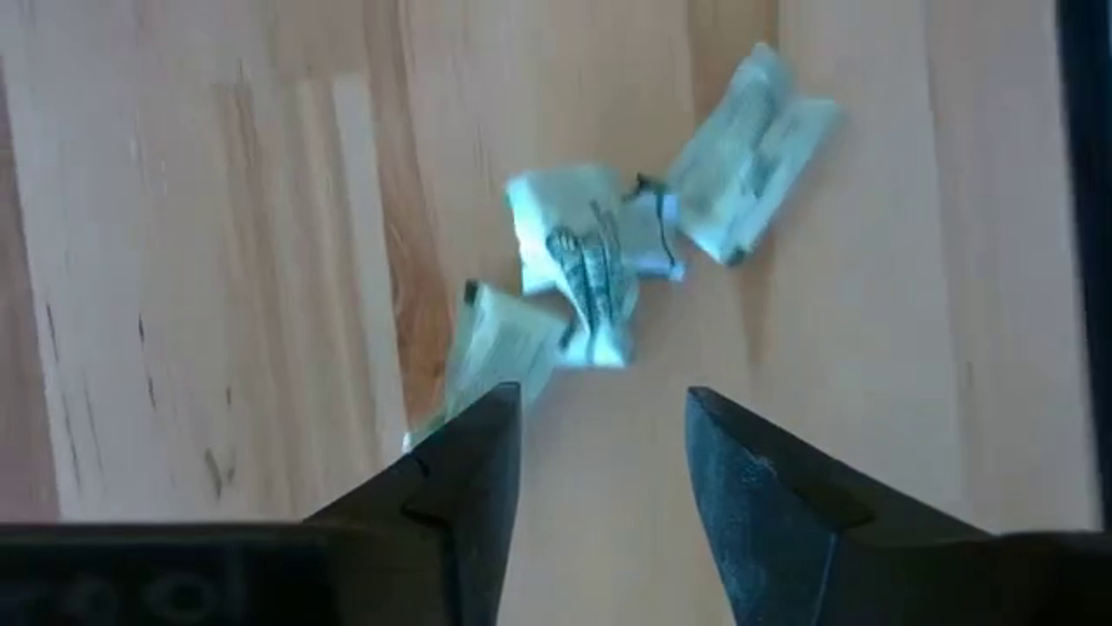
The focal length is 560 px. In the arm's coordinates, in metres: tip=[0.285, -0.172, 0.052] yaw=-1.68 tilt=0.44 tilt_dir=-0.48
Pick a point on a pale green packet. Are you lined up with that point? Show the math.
Pale green packet: pixel (511, 336)
Where the gripper would land: (564, 396)
Error right in the picture ≈ -0.016 m
Error up in the picture ≈ 0.017 m
Picture right, in the arm's axes = (cos(yaw), sin(yaw)) = (cos(-1.68), sin(-1.68)) = (-0.109, -0.994)
Picture up, in the arm's axes = (-sin(yaw), cos(yaw)) = (0.994, -0.109)
Move = error right × picture right + error up × picture up = -0.016 × (-0.109, -0.994) + 0.017 × (0.994, -0.109) = (0.019, 0.014) m
Goal = tip + move = (0.285, -0.172) + (0.019, 0.014) = (0.304, -0.158) m
Length of the move = √(0.019² + 0.014²) = 0.024 m
Lined up (within 0.02 m)? 0.024 ≥ 0.02, so no
